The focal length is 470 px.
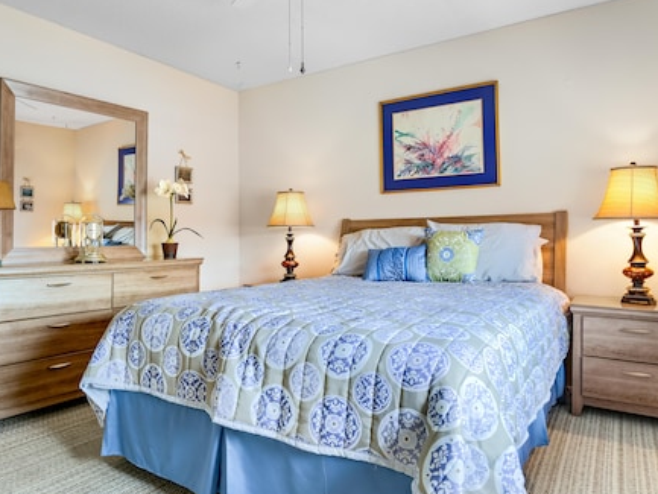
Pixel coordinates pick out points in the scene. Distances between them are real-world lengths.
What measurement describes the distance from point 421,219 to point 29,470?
3049mm

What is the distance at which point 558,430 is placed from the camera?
8.68 ft

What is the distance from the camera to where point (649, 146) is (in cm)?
313

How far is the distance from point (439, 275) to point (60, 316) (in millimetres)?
2395

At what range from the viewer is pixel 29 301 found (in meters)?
2.52

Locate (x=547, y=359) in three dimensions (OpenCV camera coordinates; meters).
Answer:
(0.99, 0.52, 2.25)

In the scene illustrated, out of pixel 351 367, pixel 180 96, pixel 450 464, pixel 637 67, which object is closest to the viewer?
pixel 450 464

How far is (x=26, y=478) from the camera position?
1923 mm

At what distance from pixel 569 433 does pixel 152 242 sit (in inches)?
127

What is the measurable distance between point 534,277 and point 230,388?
2.28 meters

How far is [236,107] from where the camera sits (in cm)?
482

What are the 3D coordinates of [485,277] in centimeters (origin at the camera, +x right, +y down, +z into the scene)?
(100, 20, 315)

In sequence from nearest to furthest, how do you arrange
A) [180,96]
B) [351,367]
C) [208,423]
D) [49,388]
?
[351,367], [208,423], [49,388], [180,96]

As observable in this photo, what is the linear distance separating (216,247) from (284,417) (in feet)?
10.8

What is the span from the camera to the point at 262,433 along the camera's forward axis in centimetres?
149

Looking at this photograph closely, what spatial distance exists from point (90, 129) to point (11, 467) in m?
2.30

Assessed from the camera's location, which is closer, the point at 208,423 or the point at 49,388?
the point at 208,423

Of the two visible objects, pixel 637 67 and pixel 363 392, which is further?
pixel 637 67

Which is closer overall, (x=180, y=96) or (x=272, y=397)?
(x=272, y=397)

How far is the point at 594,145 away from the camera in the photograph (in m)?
3.28

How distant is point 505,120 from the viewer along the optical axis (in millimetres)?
3552

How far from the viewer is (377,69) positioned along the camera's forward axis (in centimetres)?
404

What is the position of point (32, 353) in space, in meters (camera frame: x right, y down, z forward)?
(-1.72, 0.62, 2.54)
